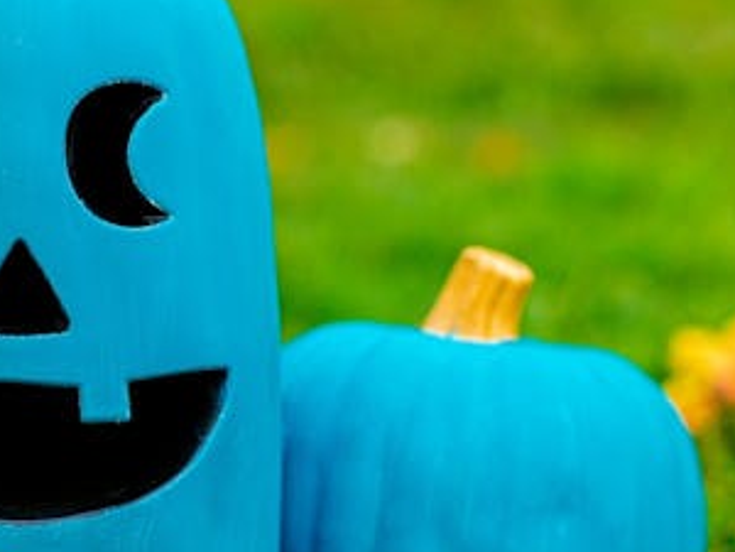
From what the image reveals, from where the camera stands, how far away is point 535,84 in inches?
317

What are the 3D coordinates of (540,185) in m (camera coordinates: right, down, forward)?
(0.52, -0.27, 6.21)

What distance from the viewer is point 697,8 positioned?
29.4 ft

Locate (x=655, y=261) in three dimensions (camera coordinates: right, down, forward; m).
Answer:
(0.74, -0.04, 5.29)

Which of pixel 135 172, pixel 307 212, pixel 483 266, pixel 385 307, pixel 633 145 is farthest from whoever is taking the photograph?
pixel 633 145

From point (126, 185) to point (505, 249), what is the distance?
3.24m

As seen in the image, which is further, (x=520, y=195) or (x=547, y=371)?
(x=520, y=195)

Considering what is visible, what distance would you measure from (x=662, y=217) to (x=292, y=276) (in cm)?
135

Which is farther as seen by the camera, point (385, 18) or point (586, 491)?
point (385, 18)

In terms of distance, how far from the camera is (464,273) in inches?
102

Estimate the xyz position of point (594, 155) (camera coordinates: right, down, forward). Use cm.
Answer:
(72, -38, 654)

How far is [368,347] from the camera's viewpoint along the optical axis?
2.56 metres

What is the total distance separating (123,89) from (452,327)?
0.62 meters

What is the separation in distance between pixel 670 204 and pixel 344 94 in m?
2.32

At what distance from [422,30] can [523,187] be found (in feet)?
8.91

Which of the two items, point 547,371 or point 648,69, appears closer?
point 547,371

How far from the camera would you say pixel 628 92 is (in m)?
8.04

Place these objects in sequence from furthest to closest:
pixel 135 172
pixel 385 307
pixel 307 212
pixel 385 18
pixel 385 18 → pixel 307 212 → pixel 385 307 → pixel 135 172

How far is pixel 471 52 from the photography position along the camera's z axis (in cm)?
843

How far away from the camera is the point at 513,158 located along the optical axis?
680cm

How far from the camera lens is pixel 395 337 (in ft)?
8.47

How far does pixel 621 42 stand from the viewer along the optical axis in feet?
27.9

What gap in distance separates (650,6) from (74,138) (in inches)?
277
